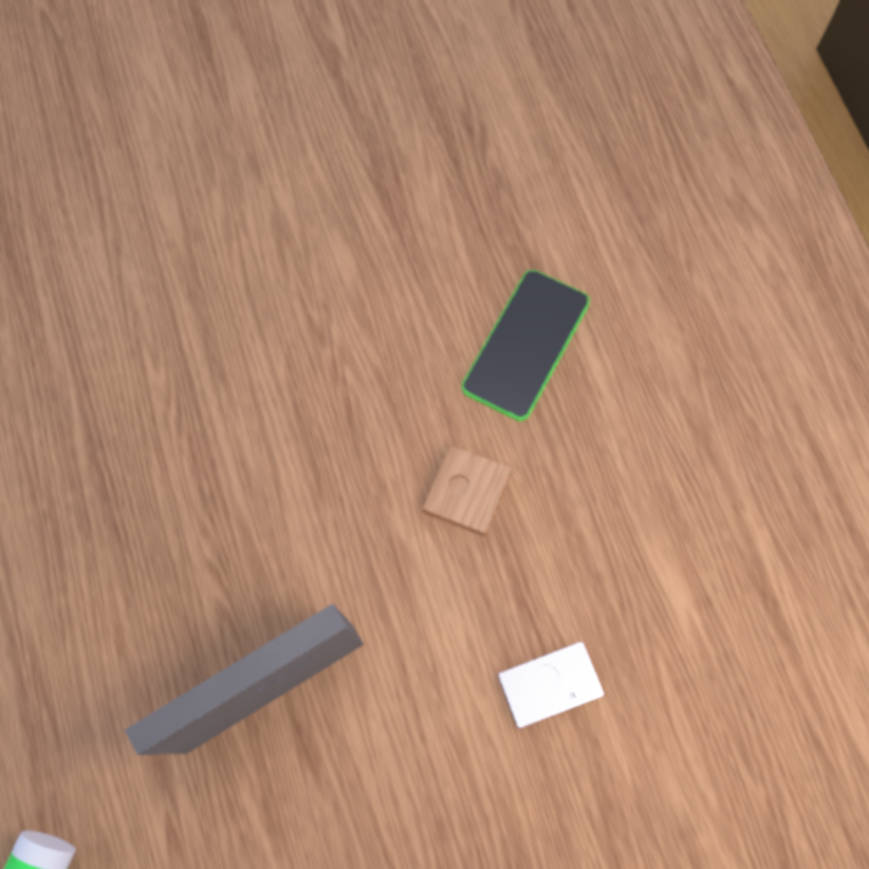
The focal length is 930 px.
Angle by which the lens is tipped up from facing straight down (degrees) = 19
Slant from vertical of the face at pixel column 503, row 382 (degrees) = 90
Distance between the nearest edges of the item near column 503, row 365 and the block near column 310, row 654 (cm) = 24
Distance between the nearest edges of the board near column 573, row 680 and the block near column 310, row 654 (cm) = 12
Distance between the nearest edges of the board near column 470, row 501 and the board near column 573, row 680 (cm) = 12
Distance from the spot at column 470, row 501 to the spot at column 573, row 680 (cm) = 18
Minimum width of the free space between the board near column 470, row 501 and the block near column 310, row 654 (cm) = 12
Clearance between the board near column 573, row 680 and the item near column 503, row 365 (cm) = 21
